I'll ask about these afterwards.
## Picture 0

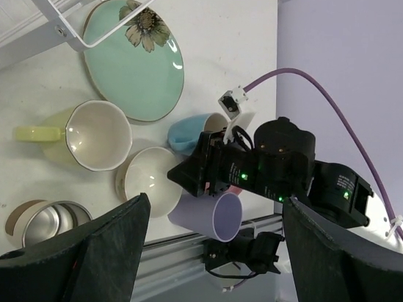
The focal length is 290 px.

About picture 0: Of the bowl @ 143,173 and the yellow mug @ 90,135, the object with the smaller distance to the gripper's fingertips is the yellow mug.
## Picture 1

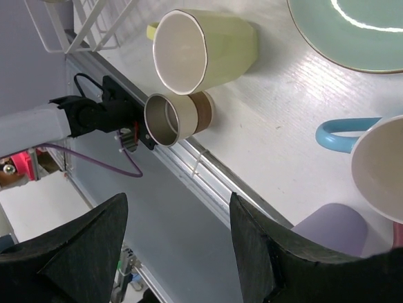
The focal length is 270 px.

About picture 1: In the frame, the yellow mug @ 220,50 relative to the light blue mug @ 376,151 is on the left.
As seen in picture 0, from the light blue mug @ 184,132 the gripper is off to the right.
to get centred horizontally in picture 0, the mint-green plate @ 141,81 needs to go right.
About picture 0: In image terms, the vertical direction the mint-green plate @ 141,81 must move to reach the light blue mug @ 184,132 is down.
